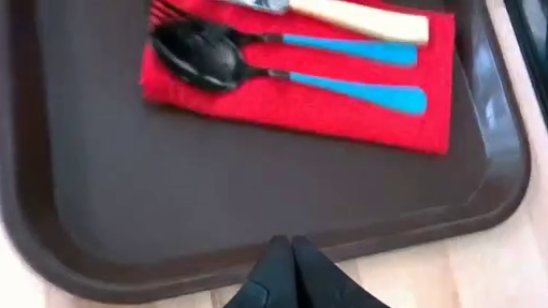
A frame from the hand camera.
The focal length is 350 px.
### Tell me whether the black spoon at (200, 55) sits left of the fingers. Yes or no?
Yes.

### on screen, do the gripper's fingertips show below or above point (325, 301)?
In the photo, the gripper's fingertips are above point (325, 301).

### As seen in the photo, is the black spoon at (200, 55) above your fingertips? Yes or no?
Yes.

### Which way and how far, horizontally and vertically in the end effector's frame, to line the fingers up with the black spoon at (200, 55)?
Go 5 cm to the left and 6 cm up.

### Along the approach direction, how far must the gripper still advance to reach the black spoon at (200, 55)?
That'd be 15 cm.

